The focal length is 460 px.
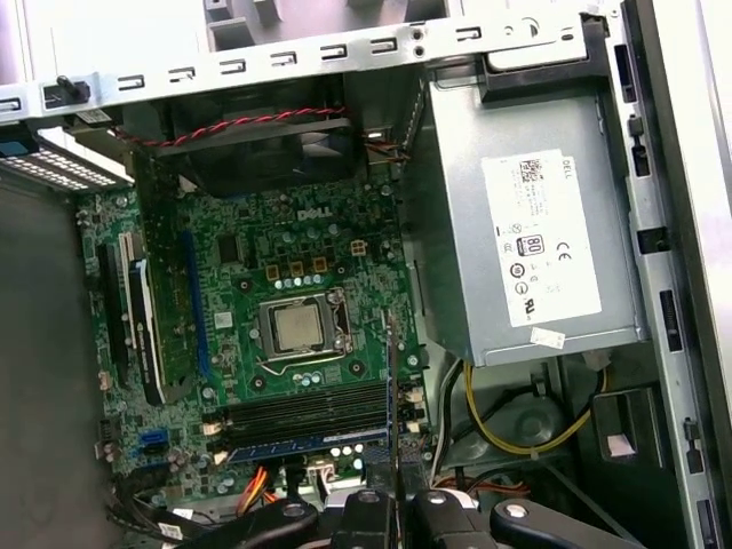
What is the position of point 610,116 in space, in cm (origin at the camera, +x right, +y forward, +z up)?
(11.2, 20.4, 7.4)

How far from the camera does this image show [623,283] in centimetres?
20.5

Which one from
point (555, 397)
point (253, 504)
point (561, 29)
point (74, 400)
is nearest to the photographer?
point (561, 29)

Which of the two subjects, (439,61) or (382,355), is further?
(382,355)

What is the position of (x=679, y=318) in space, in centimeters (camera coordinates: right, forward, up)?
(13.7, 19.5, -1.7)

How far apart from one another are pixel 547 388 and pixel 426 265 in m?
0.144

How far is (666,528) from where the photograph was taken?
0.214m

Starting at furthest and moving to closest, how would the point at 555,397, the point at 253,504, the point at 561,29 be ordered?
the point at 555,397
the point at 253,504
the point at 561,29

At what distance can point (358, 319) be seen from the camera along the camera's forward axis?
0.343m

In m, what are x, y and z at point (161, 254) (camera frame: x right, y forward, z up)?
(-0.129, 0.290, 0.016)

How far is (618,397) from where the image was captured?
206mm

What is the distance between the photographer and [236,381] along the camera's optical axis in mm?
339

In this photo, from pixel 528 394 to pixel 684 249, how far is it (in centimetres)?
19.0

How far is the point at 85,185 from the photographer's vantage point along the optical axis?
32.9 cm

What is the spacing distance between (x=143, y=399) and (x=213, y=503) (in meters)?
0.093

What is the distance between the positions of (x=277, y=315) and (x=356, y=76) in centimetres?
18.9

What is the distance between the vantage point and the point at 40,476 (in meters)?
0.272

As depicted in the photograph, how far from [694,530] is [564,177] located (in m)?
0.163

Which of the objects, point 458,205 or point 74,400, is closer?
point 458,205

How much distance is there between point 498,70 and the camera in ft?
0.652

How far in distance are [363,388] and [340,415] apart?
2.6 centimetres

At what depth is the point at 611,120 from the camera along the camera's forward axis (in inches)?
8.02

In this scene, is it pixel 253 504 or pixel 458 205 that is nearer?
pixel 458 205
